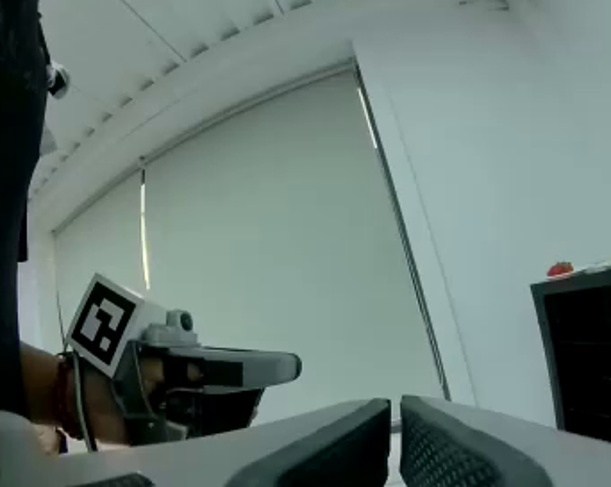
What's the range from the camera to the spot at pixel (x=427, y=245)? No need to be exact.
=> It's about 104 centimetres away.
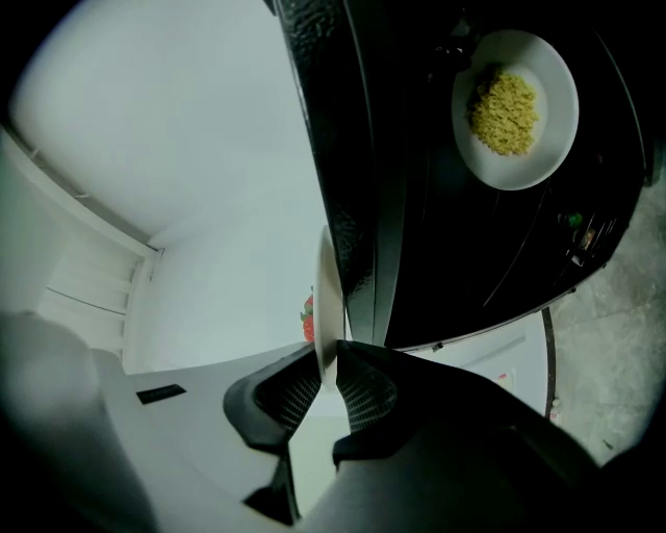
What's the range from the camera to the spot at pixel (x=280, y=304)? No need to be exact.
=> It's about 64 centimetres away.
